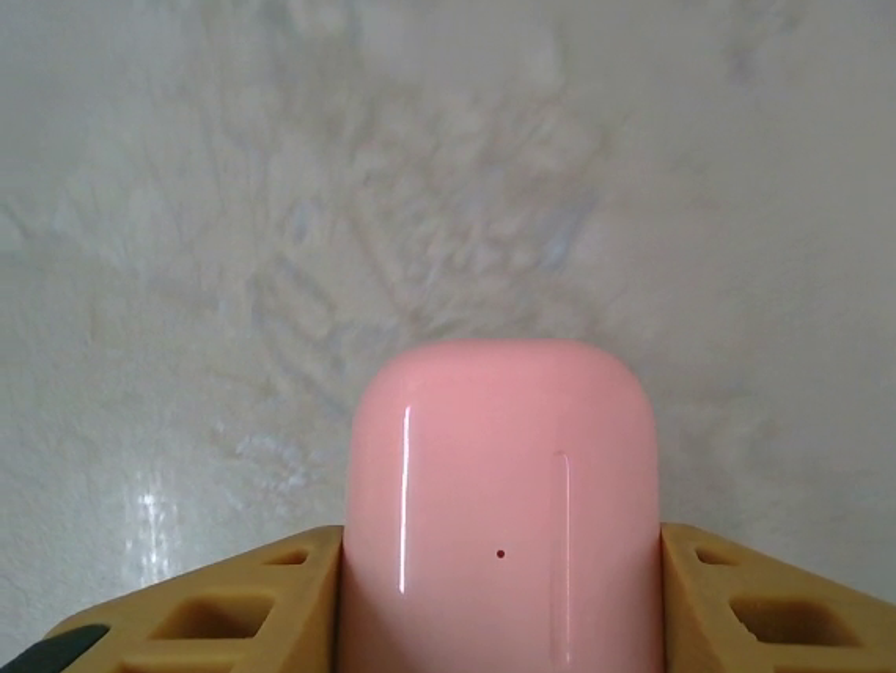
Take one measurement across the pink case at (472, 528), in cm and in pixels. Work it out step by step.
Physical span: about 4.3 cm
Endpoints: (346, 528), (659, 528)
Span in the image = 659 - 346 = 313 px
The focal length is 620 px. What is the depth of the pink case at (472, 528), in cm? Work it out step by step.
Depth = focal length * physical span / span in the image = 620 * 4.3 / 313 = 8.5 cm
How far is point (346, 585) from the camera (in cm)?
8.6
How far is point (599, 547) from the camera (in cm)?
8.0
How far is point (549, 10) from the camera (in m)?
0.22
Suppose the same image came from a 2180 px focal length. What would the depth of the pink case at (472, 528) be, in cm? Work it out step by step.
Depth = focal length * physical span / span in the image = 2180 * 4.3 / 313 = 29.9 cm
